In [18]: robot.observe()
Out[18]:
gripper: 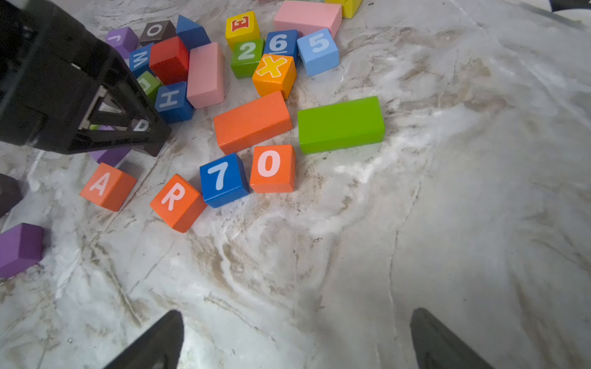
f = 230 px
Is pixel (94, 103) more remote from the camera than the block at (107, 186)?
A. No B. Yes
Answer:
A. No
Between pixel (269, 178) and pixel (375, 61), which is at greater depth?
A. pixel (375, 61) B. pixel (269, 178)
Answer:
A. pixel (375, 61)
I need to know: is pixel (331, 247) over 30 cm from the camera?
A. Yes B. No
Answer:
B. No
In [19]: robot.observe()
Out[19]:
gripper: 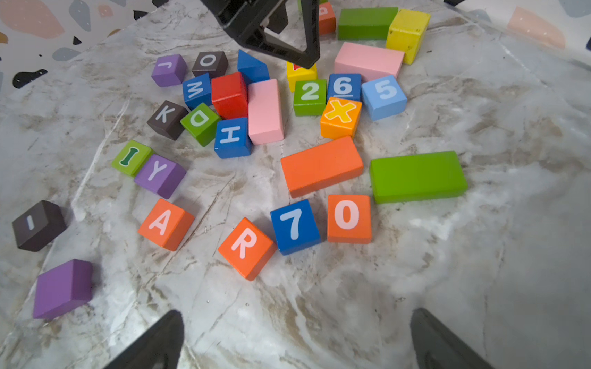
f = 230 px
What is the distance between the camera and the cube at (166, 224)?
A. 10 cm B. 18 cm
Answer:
B. 18 cm
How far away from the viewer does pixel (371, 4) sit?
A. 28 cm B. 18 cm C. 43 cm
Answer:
A. 28 cm
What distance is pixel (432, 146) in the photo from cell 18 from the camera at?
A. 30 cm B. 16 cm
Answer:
B. 16 cm
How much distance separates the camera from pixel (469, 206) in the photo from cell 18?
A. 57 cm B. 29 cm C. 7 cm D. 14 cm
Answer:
D. 14 cm
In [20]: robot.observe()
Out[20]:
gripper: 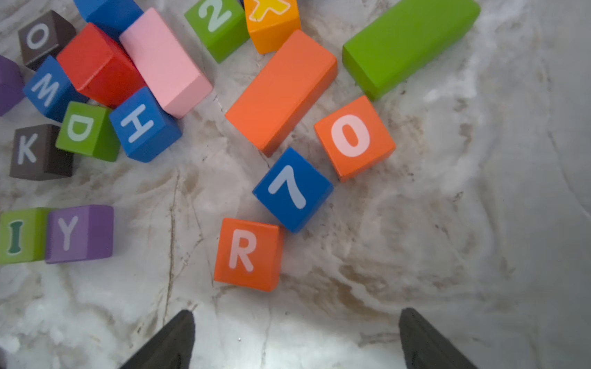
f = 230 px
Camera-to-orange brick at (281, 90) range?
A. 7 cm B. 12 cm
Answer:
B. 12 cm
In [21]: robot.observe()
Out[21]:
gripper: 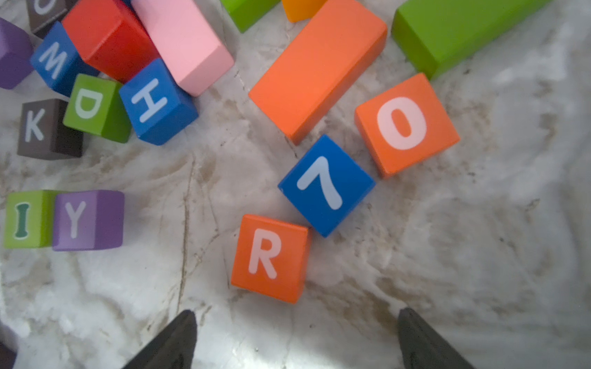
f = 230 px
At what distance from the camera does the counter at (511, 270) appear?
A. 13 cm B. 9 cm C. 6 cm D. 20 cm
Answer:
B. 9 cm
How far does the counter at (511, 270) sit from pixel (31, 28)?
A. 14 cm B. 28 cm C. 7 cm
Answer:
B. 28 cm
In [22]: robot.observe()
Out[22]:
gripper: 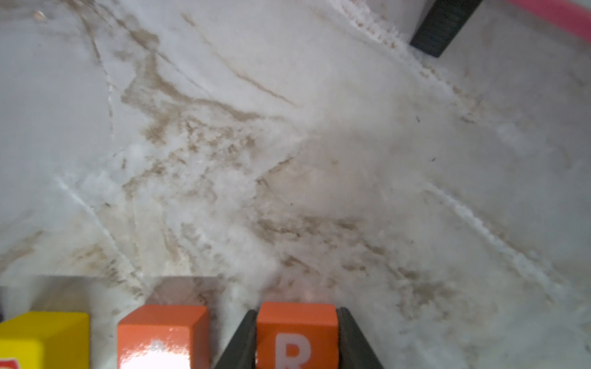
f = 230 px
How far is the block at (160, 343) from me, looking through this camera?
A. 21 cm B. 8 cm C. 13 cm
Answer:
B. 8 cm
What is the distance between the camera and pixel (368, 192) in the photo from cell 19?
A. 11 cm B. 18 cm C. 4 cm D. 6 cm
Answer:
B. 18 cm
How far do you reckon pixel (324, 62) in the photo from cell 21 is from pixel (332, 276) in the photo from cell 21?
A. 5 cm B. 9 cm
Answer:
B. 9 cm
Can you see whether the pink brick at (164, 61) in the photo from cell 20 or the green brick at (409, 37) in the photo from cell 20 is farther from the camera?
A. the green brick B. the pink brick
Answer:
B. the pink brick
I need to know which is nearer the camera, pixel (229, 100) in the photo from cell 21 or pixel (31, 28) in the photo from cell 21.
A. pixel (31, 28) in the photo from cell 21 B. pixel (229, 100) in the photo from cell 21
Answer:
B. pixel (229, 100) in the photo from cell 21
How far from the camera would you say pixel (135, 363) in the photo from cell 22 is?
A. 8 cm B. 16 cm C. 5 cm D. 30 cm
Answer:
A. 8 cm
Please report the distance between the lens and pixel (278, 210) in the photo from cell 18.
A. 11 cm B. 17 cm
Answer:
B. 17 cm
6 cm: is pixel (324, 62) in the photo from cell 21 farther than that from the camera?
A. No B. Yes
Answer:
B. Yes
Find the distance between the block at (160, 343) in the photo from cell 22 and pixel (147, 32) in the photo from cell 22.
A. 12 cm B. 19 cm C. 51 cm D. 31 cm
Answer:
A. 12 cm
